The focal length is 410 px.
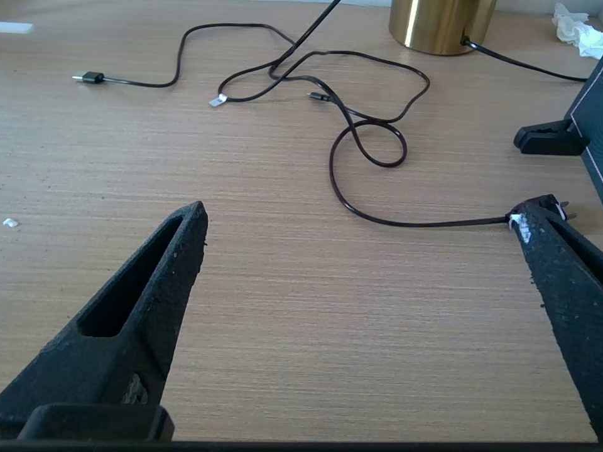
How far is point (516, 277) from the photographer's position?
303 millimetres

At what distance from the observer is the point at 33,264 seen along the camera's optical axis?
12.57 inches

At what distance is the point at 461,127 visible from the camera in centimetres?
40.0

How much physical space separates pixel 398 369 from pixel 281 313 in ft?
0.289

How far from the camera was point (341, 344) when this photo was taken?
0.277 metres

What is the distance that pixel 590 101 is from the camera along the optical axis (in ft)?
1.197

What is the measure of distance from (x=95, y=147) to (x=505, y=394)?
1.294 feet

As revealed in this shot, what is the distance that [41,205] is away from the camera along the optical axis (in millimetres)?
353

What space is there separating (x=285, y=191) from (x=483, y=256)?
17.1 cm

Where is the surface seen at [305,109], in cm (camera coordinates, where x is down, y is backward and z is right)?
(-12.0, -41.9, 0.4)

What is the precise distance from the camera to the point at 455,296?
0.967ft

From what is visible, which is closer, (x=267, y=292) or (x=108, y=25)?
(x=267, y=292)

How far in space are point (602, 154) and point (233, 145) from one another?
33.6 cm

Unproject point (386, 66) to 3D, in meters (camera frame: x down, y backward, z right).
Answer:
(-0.182, -0.461, 0.097)

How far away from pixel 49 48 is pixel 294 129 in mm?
314

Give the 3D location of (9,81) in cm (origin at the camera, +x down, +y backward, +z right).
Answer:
(-15.3, -45.3, -30.9)

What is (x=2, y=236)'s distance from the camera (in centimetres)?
33.6

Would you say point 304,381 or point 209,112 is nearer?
point 304,381

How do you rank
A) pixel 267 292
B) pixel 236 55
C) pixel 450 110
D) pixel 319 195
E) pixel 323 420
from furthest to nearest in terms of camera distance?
pixel 236 55, pixel 450 110, pixel 319 195, pixel 267 292, pixel 323 420

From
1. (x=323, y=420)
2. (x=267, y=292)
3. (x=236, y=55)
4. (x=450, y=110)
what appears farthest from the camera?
(x=236, y=55)

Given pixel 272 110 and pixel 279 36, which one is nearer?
pixel 272 110

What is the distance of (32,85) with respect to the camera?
1.470ft

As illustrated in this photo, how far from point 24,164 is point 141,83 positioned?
142 millimetres
